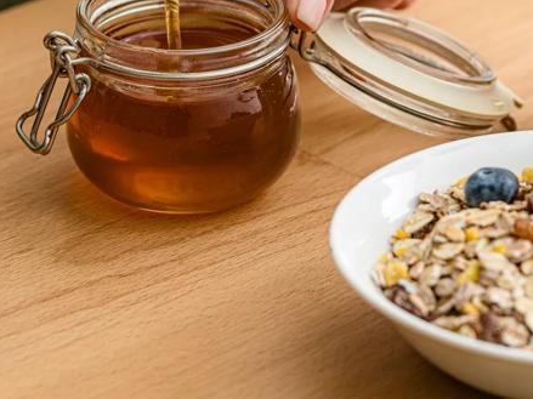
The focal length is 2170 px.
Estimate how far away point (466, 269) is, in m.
0.556
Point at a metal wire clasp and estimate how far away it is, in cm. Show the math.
Position in the image: (64, 106)
Edges: (35, 153), (72, 39)
Size in the image = sqrt((72 - 35)**2 + (153 - 39)**2) = 120 px
Real size ~ 3.4 cm
Distance from the camera = focal length * real size / size in the image = 2170 * 3.4 / 120 = 61.5 cm
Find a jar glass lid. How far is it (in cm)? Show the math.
Position in the image: (407, 74)
Edges: (295, 28), (514, 119)
Size in the image = sqrt((514 - 295)**2 + (119 - 28)**2) = 237 px
Real size ~ 7.2 cm
Distance from the camera = focal length * real size / size in the image = 2170 * 7.2 / 237 = 65.9 cm
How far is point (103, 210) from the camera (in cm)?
63.7
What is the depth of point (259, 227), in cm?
62.7
